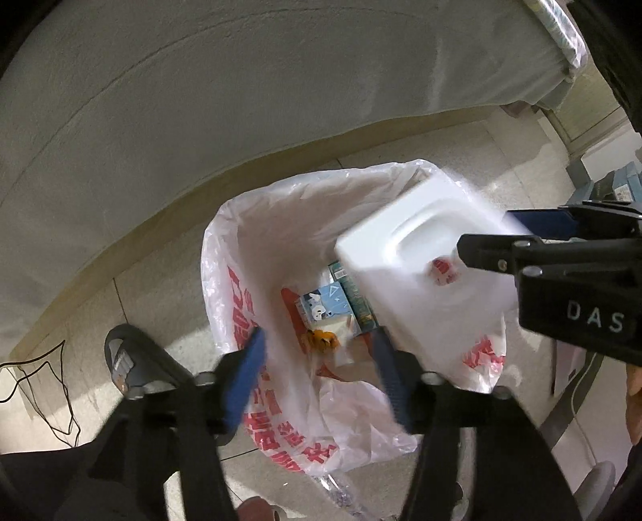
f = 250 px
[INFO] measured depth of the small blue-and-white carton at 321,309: 33 cm
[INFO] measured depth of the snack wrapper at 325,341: 32 cm
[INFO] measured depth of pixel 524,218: 11 cm
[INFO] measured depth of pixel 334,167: 43 cm
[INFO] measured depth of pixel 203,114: 12 cm
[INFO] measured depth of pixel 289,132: 18 cm
